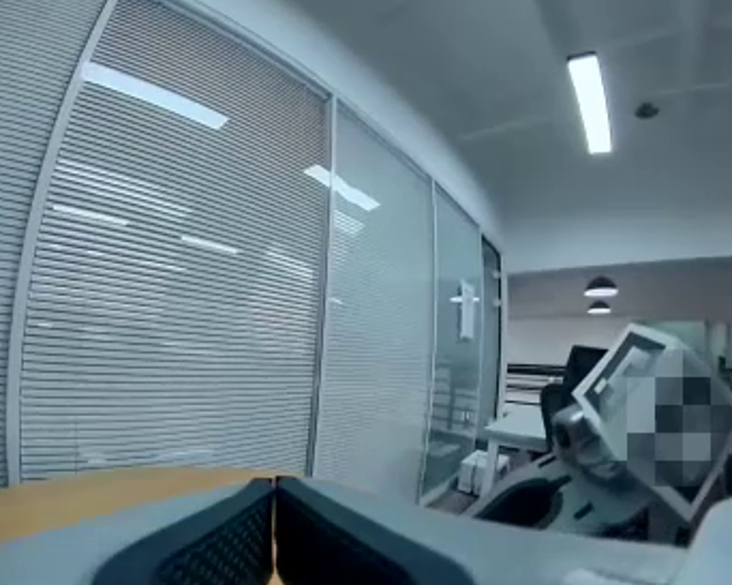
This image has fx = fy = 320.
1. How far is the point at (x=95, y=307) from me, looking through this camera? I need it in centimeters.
67.1 cm
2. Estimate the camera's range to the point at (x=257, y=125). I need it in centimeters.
119.2 cm
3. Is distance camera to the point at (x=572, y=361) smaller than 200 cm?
Yes
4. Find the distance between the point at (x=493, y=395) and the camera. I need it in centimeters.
356.1 cm
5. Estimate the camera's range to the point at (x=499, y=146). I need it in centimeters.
341.7 cm
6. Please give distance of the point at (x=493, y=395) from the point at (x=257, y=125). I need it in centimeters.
351.4 cm
